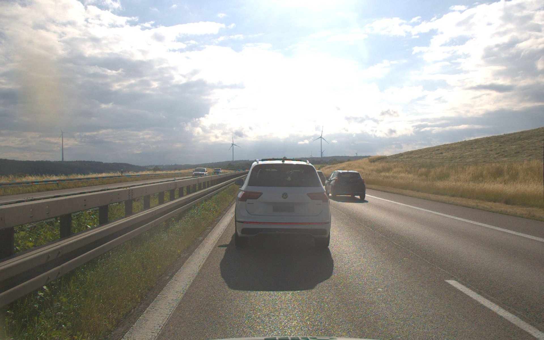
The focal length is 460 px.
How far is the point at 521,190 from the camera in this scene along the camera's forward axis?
23.8 meters

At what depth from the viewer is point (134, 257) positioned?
6155 mm

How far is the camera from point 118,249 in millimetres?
6511

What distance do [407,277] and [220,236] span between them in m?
4.78

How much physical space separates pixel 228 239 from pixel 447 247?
4437 mm

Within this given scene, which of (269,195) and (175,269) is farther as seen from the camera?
(269,195)

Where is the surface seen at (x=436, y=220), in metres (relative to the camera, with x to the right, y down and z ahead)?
(4.96, 1.57, 14.17)

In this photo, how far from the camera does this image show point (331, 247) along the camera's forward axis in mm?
8510

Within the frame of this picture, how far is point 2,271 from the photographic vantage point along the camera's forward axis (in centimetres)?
375

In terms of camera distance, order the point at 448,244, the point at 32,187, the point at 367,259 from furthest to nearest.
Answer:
1. the point at 32,187
2. the point at 448,244
3. the point at 367,259

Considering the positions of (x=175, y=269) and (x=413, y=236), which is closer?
(x=175, y=269)

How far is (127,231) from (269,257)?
238 cm

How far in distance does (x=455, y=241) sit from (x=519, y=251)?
132cm

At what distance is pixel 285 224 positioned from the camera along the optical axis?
7.83 m

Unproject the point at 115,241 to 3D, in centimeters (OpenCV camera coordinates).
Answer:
(-214, 94, 608)

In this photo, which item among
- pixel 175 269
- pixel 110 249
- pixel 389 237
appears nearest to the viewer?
pixel 110 249

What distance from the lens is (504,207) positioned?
20.3 m

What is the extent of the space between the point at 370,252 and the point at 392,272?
4.74 feet

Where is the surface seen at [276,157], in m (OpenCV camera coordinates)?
(0.00, -0.19, 9.52)

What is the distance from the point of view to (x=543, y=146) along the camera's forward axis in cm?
6660

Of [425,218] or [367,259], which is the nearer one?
[367,259]

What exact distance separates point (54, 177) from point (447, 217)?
105ft

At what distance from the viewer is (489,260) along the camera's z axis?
7981 millimetres
